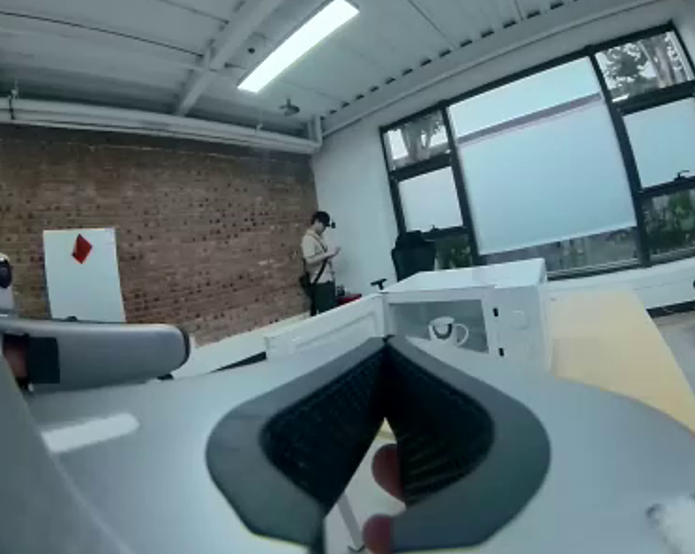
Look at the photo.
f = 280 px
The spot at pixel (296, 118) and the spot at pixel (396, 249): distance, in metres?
Around 2.230 m.
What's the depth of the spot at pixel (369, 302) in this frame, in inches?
31.8 in or so.
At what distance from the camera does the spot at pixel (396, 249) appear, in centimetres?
Around 305.2 cm.
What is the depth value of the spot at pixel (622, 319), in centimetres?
I'd say 69.2 cm.
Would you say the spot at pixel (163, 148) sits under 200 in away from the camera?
yep
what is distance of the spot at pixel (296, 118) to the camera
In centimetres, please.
341.7 cm, roughly.
